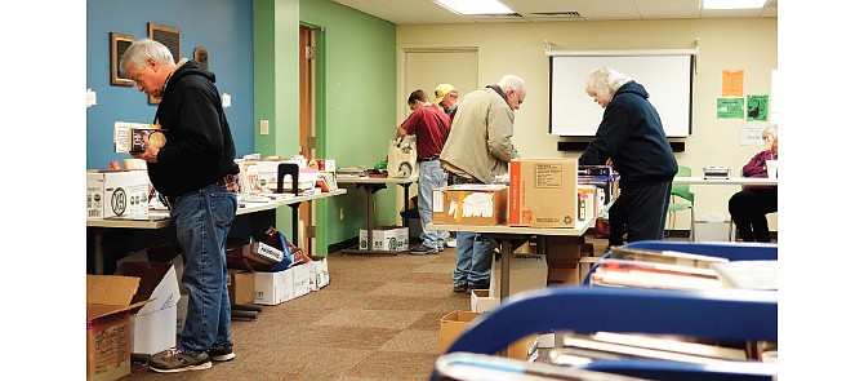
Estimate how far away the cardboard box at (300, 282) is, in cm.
700.0
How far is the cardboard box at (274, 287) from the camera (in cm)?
653.9
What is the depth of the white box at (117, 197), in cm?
498.4
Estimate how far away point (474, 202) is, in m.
4.875
